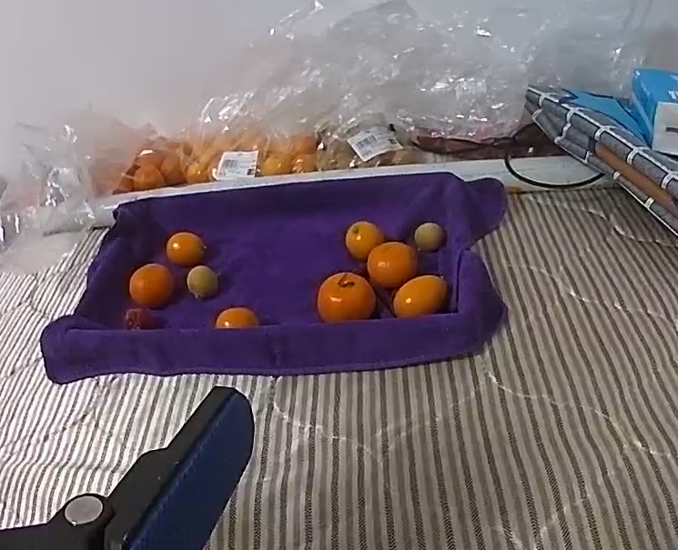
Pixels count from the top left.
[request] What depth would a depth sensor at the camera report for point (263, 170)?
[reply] 61.4 cm.
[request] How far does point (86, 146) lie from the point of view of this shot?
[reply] 56.1 cm.
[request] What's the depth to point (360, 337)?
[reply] 38.1 cm.
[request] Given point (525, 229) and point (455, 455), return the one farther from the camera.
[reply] Point (525, 229).
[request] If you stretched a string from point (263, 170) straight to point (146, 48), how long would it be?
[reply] 25.0 cm.
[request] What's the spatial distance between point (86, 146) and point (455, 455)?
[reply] 48.7 cm.
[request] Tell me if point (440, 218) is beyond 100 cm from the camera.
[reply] No.
